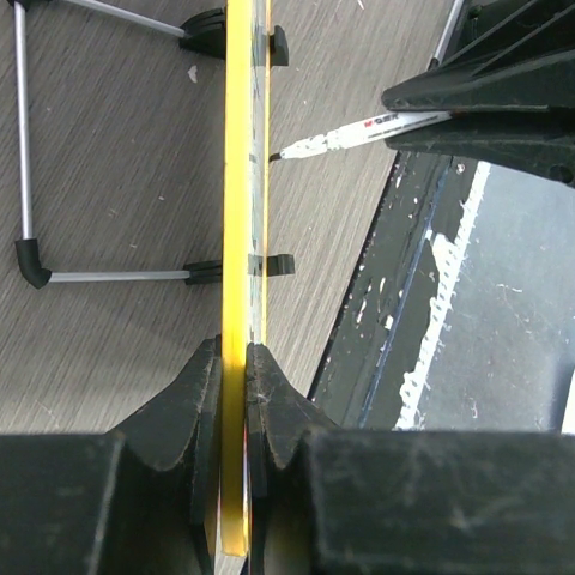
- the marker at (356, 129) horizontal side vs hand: Right.
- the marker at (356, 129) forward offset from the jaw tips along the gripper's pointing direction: 4.9 in.
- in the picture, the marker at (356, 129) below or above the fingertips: Above.
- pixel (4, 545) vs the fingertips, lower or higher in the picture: Lower.
